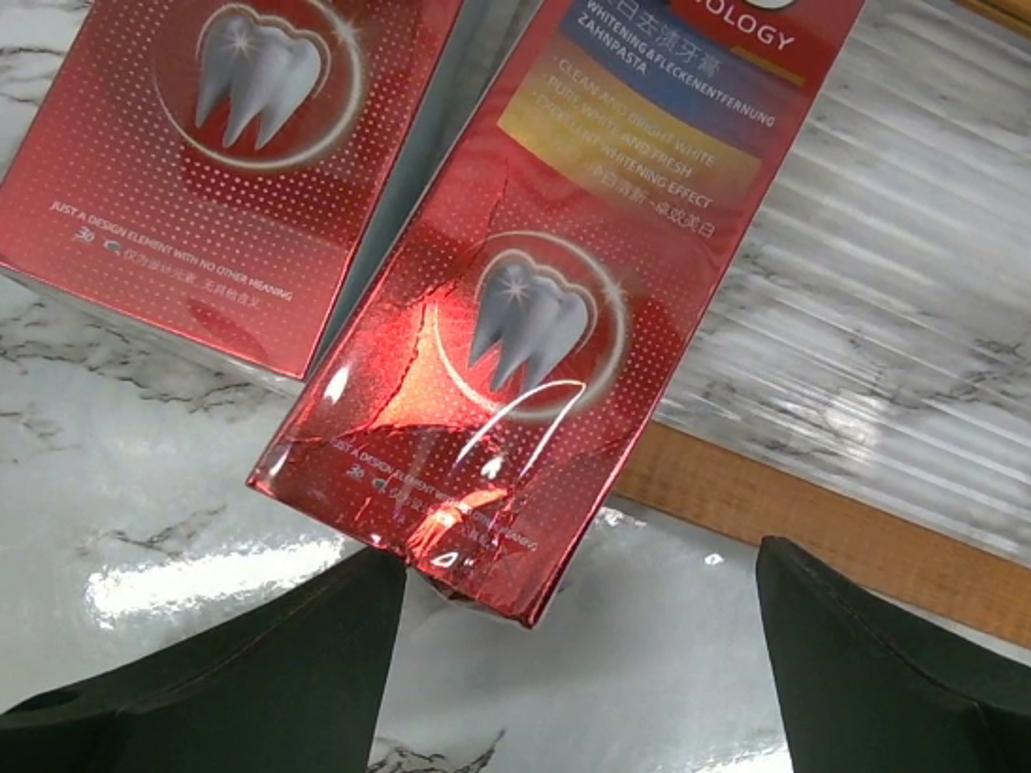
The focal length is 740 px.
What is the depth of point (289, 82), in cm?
12.9
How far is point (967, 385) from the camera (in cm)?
21.8
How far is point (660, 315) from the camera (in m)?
0.138
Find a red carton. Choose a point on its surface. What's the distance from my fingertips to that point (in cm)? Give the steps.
Where the fingertips would meet: pixel (576, 554), depth: about 14.9 cm
Red carton: pixel (462, 434), depth: about 12.9 cm
Ahead = object depth - fingertip depth = 12.9 - 14.9 = -2.0 cm
Right of the fingertips: about -1.9 cm
Down from the fingertips: about -2.3 cm
Straight-line distance = sqrt(ahead^2 + right^2 + down^2) = sqrt((-2.0)^2 + (-1.9)^2 + (-2.3)^2) = 3.6 cm
